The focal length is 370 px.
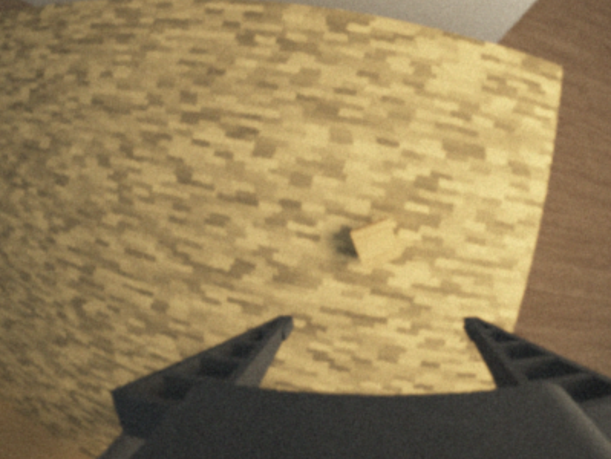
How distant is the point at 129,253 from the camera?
1.768ft

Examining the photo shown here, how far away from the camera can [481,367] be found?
18.57 inches

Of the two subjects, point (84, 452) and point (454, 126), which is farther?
point (84, 452)

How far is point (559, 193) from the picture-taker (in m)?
1.141

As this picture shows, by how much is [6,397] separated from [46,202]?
21.28 inches

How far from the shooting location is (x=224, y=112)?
1.611 ft

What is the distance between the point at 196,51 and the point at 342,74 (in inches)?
8.63

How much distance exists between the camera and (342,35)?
454mm

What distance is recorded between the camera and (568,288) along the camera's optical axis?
1.170m

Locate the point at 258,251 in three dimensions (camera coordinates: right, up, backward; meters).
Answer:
(-0.064, -0.030, -0.503)

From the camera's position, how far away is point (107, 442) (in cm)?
60.4

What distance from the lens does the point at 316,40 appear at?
46.1 cm

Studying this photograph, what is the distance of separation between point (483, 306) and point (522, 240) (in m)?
0.107

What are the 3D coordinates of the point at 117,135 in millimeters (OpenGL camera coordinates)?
(-299, 139, -523)

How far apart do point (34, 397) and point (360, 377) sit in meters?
0.724
